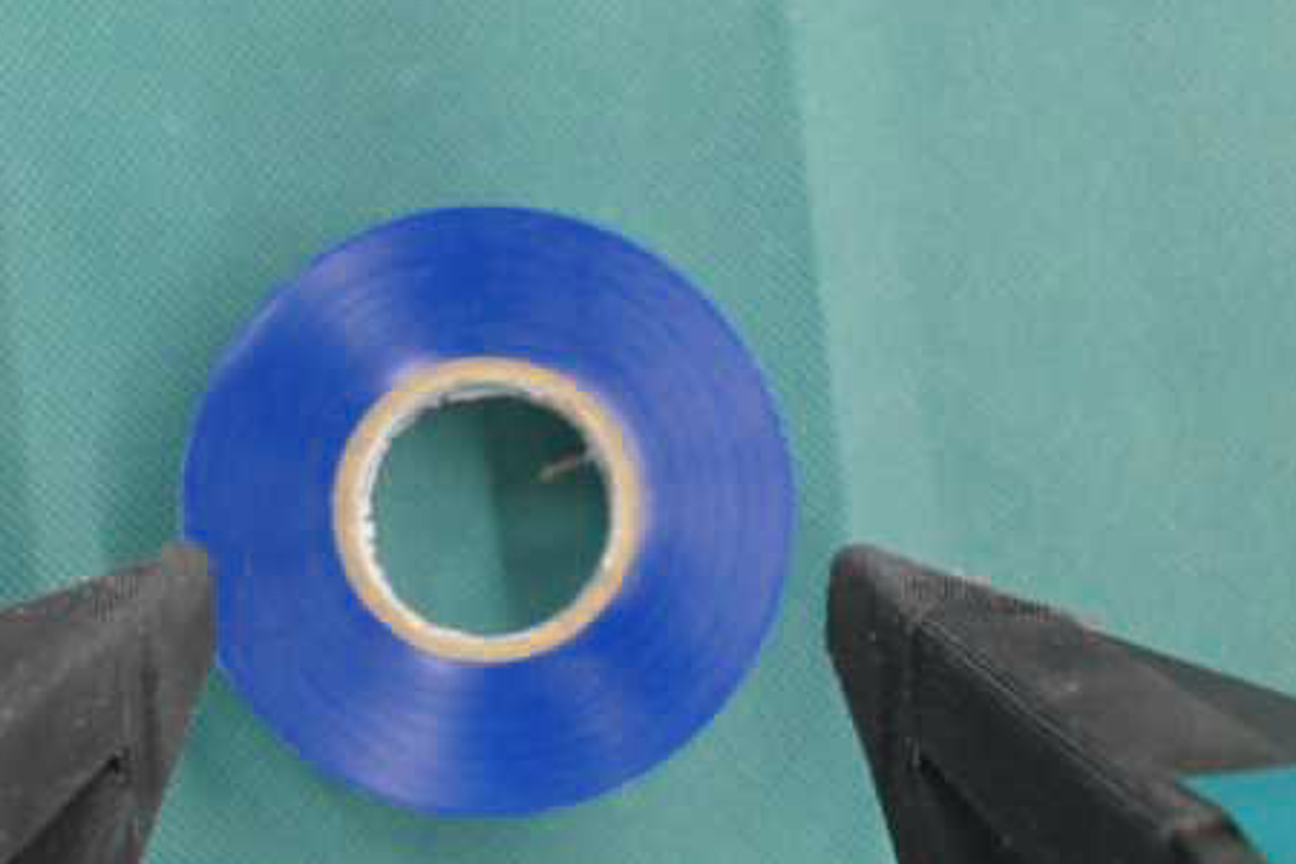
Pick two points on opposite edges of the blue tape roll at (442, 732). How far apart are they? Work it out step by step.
Physical size ≈ 7.3 cm
Edge pixels: (416, 218), (569, 803)
Size in the image = √((569 − 416)² + (803 − 218)²) = 605 px
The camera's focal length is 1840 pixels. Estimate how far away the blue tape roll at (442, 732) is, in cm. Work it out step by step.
Depth = focal length × physical size ÷ size in the image = 1840 × 7.3 ÷ 605 = 22.2 cm
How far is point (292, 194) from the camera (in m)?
0.24
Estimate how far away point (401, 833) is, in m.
0.24
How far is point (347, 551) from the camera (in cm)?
22.3
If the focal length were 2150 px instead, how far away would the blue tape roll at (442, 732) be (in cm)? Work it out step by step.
Depth = focal length × physical size ÷ size in the image = 2150 × 7.3 ÷ 605 = 25.9 cm
